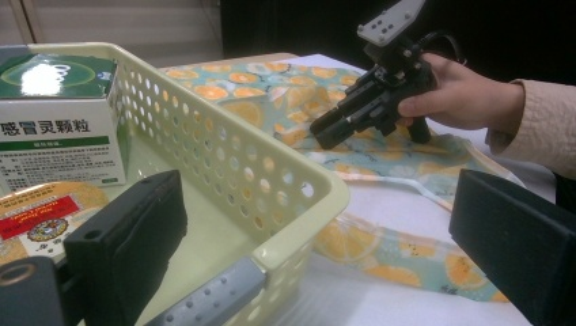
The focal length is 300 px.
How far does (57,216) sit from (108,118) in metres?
0.072

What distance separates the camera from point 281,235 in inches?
4.41

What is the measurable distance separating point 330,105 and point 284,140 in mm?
127

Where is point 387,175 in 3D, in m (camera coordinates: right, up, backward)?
(0.104, -0.013, -0.307)

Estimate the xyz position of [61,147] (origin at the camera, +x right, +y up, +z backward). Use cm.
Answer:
(-15.8, 1.1, -20.5)

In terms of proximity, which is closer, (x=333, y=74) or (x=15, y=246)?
(x=15, y=246)

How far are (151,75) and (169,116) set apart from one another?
0.126 feet

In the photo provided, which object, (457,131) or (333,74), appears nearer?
(457,131)

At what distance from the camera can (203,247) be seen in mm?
200

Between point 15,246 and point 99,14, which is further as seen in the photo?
point 99,14

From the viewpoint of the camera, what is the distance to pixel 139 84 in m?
0.264

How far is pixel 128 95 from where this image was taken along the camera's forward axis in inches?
11.31

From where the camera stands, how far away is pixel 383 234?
233 millimetres

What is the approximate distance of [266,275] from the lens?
0.100 meters

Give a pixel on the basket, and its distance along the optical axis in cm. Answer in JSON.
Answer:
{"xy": [224, 163], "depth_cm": 20.6}

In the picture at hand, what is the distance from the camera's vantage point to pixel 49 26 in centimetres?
120.5

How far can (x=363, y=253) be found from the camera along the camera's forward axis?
0.217 metres

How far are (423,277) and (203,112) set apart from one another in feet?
0.639
